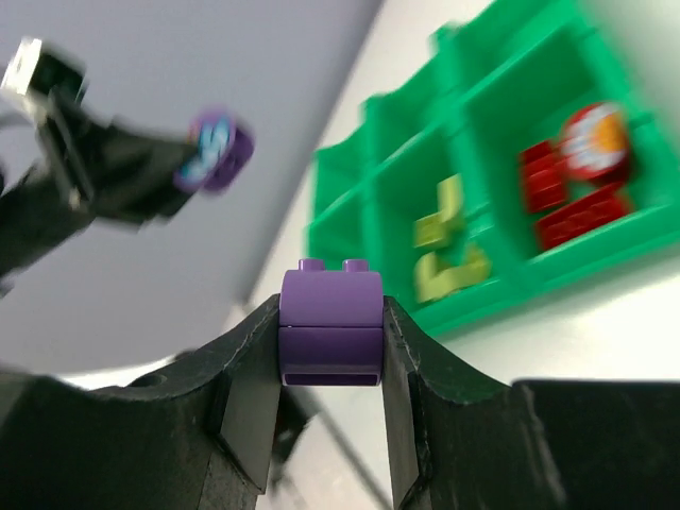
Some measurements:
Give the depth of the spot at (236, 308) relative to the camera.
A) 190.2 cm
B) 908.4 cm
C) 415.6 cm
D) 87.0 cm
D

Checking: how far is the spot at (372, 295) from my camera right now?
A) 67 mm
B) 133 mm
B

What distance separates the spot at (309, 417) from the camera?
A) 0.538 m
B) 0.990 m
A

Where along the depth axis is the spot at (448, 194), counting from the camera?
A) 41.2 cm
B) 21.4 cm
A

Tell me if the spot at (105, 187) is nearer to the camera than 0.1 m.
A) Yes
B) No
B

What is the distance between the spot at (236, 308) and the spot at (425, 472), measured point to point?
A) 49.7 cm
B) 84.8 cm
B

